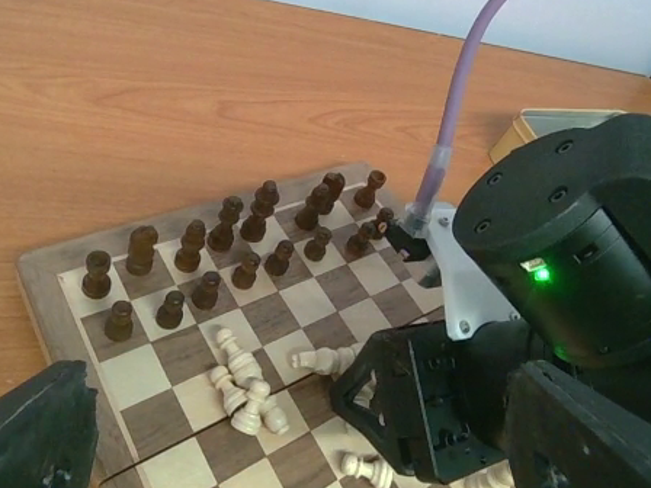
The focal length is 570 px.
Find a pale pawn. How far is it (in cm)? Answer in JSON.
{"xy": [359, 469], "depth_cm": 31.3}
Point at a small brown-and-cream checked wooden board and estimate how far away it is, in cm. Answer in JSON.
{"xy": [180, 477], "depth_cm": 29.1}
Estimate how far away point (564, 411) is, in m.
0.074
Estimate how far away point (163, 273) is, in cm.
36.5
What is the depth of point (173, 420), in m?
0.309
